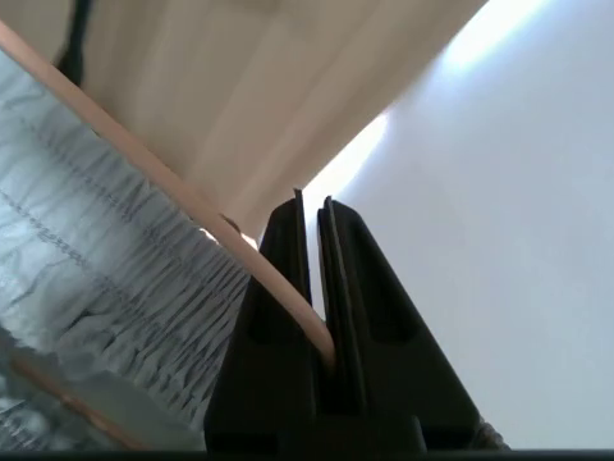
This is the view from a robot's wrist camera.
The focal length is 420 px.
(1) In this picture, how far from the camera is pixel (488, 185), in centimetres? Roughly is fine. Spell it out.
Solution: ninety-six centimetres
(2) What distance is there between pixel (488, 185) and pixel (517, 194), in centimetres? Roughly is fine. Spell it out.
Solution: six centimetres
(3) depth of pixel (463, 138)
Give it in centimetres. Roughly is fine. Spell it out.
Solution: ninety-eight centimetres
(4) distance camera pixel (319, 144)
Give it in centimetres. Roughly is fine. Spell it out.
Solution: one hundred twenty-eight centimetres
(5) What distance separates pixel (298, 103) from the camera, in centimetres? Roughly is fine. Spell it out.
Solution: one hundred ten centimetres
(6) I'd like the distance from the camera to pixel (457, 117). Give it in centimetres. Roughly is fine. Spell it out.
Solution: ninety-nine centimetres
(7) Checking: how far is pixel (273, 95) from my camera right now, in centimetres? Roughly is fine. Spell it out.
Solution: one hundred five centimetres
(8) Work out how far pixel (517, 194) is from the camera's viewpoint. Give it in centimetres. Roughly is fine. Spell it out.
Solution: ninety-two centimetres
